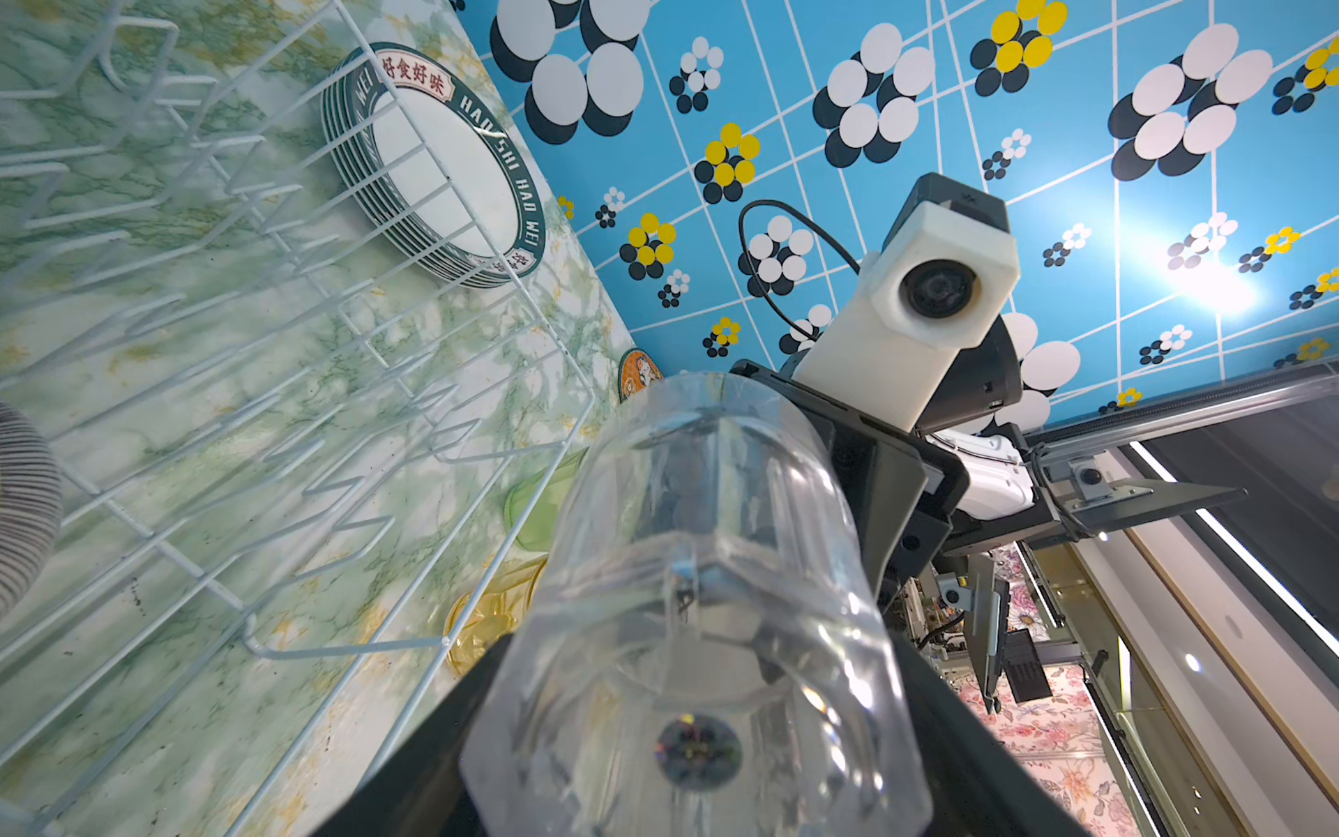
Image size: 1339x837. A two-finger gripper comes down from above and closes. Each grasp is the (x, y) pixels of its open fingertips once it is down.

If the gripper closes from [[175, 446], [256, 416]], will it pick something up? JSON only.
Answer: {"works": false, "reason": "too_narrow"}

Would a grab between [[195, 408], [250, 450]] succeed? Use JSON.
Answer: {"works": true}

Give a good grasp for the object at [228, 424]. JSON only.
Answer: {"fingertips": [[197, 407], [244, 449]]}

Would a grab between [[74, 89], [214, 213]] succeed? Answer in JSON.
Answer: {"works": false, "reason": "misses"}

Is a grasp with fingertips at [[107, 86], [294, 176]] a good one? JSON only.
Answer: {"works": false, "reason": "blocked"}

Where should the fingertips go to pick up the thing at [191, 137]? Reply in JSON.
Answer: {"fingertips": [[172, 92], [245, 171]]}

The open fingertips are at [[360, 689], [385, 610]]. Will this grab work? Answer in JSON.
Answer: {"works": true}

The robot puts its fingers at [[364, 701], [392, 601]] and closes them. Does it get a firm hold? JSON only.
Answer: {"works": true}

